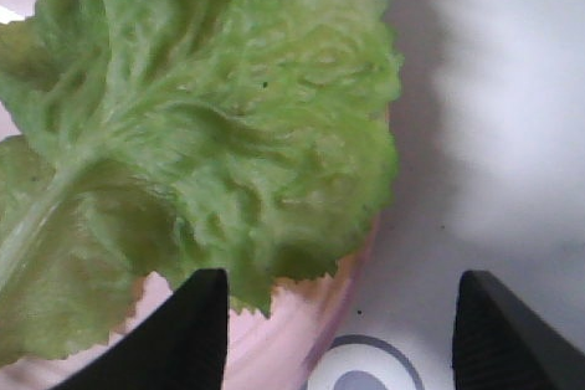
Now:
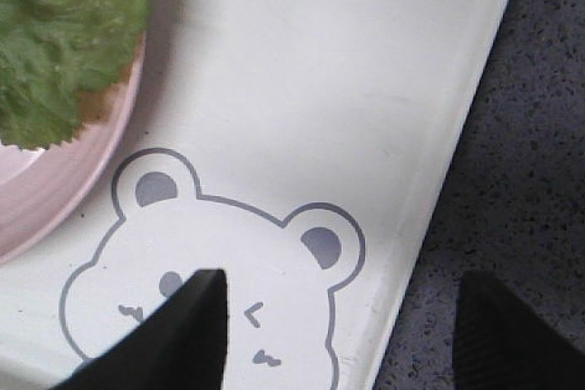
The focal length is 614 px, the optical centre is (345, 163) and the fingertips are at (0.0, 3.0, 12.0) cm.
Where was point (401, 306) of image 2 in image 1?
out of view
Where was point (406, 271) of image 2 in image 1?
out of view
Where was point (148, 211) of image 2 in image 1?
out of view
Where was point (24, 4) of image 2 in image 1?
[217, 129]
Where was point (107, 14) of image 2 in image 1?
[332, 156]
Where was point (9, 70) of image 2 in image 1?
[188, 214]
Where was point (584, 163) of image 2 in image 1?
out of view
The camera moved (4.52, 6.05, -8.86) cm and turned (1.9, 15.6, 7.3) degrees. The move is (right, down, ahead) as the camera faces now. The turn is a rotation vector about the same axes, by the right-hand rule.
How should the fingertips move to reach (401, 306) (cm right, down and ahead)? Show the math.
In image 1: out of view, so can't triangulate
Estimated depth ≈ 24.7 cm
Right of the camera = (x − centre x) × depth ÷ focal length = (401 − 345) × 24.7 ÷ 614 = 2.3 cm
Down from the camera = (y − centre y) × depth ÷ focal length = (306 − 163) × 24.7 ÷ 614 = 5.8 cm
From the fingertips = (right, down, depth) − fingertips = (2.3, 5.8, 24.7) − (0.0, 3.0, 12.0) = (2.3, 2.8, 12.7) cm
Between the fingers? no
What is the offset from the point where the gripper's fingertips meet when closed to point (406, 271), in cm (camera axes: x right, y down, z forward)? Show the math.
In image 1: out of view, so can't triangulate
Estimated depth ≈ 24.3 cm
Right of the camera = (x − centre x) × depth ÷ focal length = (406 − 345) × 24.3 ÷ 614 = 2.4 cm
Down from the camera = (y − centre y) × depth ÷ focal length = (271 − 163) × 24.3 ÷ 614 = 4.3 cm
From the fingertips = (right, down, depth) − fingertips = (2.4, 4.3, 24.3) − (0.0, 3.0, 12.0) = (2.4, 1.3, 12.3) cm
Between the fingers? no
